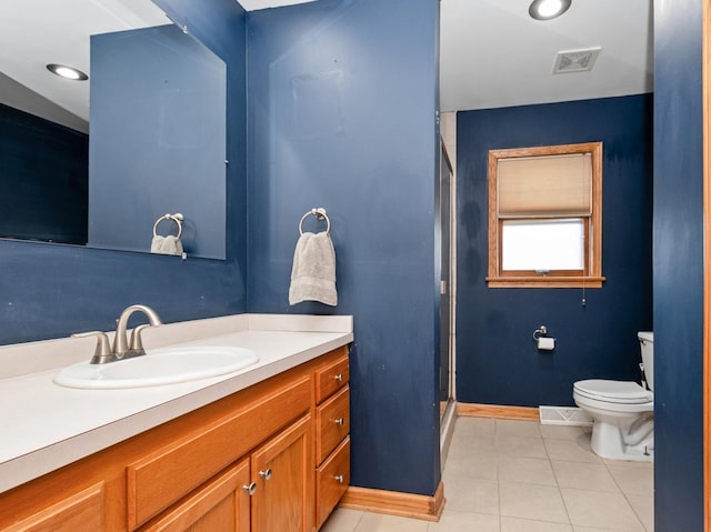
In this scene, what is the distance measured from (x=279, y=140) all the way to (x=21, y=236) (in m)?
1.22

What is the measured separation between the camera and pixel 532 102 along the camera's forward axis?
326cm

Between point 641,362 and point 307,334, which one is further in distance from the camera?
point 641,362

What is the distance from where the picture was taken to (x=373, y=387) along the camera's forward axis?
6.37 feet

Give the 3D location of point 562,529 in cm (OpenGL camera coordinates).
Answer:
(88, -111, -180)

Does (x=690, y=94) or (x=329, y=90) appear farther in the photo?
(x=329, y=90)

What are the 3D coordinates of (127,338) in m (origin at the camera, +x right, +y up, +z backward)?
(-0.67, -0.21, -1.26)

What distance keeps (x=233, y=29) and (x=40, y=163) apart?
4.15ft

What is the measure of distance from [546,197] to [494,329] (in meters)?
1.10

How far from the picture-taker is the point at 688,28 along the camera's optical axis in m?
1.12

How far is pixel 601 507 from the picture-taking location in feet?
6.53

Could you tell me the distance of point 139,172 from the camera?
1515 mm

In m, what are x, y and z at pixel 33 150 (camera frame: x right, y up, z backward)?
(-0.86, 0.31, -1.14)

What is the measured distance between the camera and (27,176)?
1123mm

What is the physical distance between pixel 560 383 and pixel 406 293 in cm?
200

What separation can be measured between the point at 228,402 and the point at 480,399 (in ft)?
9.02

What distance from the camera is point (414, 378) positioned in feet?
6.22

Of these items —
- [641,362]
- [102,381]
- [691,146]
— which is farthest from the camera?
[641,362]

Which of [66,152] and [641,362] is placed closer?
[66,152]

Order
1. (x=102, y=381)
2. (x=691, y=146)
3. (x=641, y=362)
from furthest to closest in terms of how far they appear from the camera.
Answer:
(x=641, y=362), (x=691, y=146), (x=102, y=381)

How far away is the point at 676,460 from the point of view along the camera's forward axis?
1211 mm

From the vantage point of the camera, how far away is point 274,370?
1242 millimetres

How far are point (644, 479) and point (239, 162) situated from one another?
2678mm
